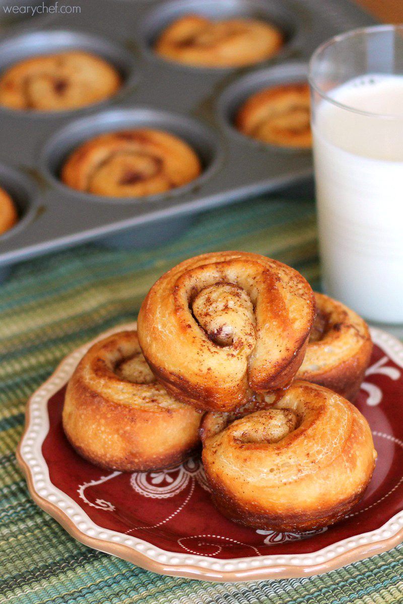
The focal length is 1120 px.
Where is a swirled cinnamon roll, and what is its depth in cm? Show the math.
Pixel: (225, 328)
Opposite edges: (144, 354), (314, 300)
Size in the image = √((314 - 144)² + (354 - 300)²) = 178 px
Real size ≈ 5.5 cm
Distance = focal length × real size / size in the image = 1120 × 5.5 / 178 = 34.6 cm
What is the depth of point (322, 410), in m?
0.344
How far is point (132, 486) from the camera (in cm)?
36.7
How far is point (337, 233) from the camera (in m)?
0.450
